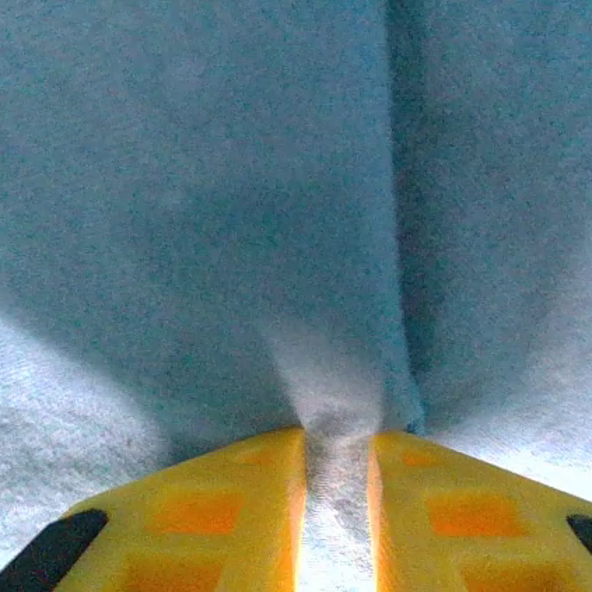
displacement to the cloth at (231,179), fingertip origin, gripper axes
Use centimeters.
1.4 cm to the left, 4.8 cm up, 0.3 cm forward

